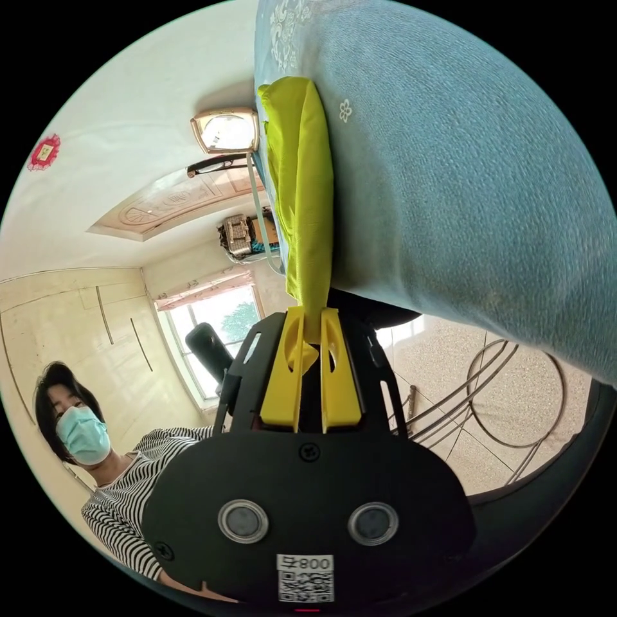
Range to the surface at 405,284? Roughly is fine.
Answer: around 126 mm
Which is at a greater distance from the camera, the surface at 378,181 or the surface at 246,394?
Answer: the surface at 378,181
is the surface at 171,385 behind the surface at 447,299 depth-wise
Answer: yes
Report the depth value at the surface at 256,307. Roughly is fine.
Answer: around 4032 mm
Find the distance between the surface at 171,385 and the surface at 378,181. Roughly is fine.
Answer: around 5475 mm
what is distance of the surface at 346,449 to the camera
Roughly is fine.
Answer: around 45 mm
